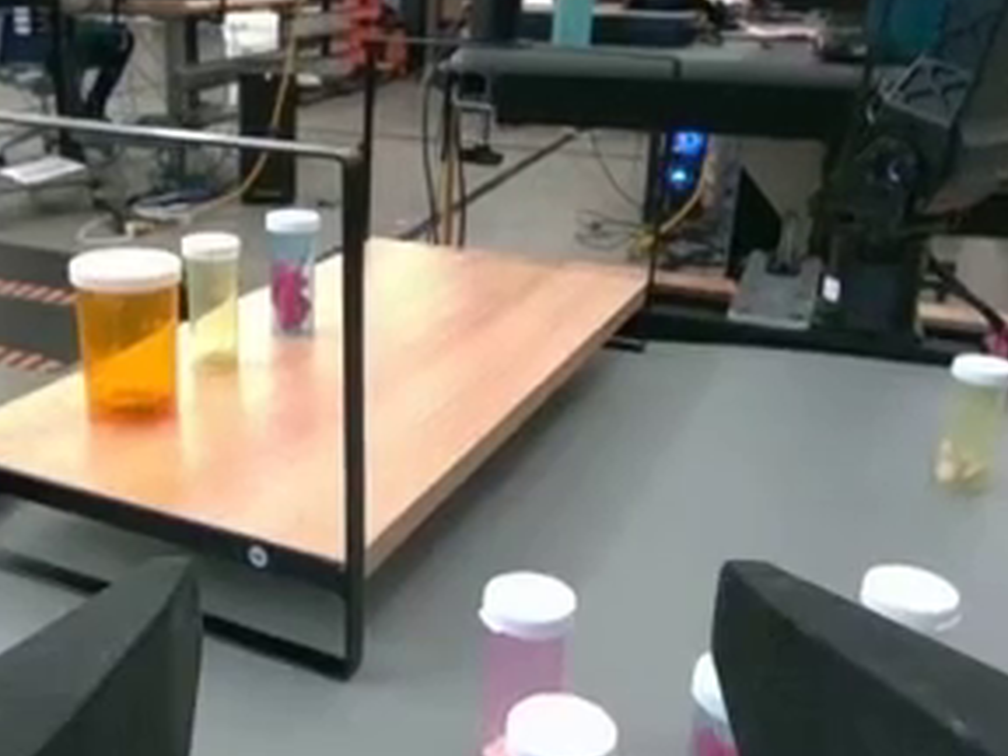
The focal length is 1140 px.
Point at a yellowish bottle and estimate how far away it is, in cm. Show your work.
Pixel: (120, 278)
Opposite edges: (126, 250), (126, 414)
Size in pixels = 414 − 250 = 164 px
Real size ≈ 7.2 cm
Depth = focal length × real size / size in pixels = 1140 × 7.2 / 164 = 50.0 cm
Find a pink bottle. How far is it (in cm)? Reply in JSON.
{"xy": [565, 736], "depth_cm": 27.0}
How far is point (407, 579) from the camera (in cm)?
47.2
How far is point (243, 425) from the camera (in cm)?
48.6
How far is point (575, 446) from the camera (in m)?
0.596
